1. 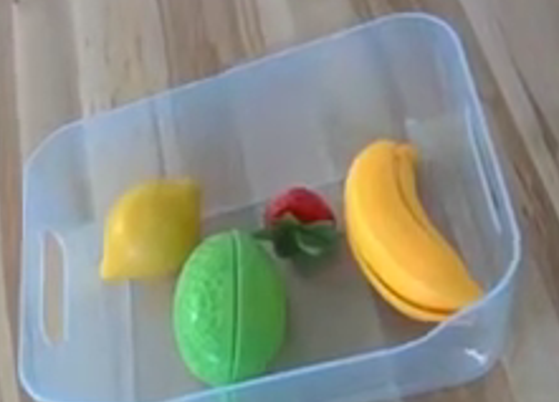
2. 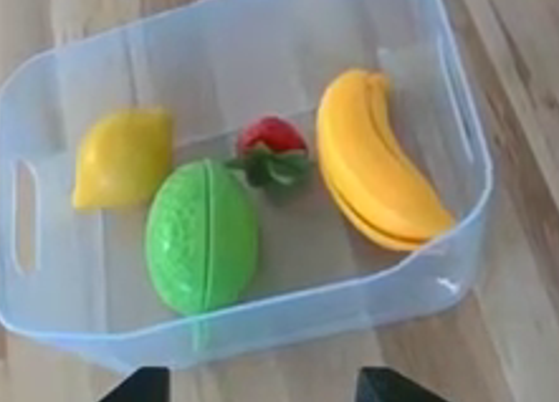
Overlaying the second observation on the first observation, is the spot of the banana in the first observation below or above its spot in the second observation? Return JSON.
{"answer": "below"}
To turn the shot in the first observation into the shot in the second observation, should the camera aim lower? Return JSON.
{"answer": "yes"}
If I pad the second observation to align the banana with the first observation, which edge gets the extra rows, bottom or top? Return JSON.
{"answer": "top"}
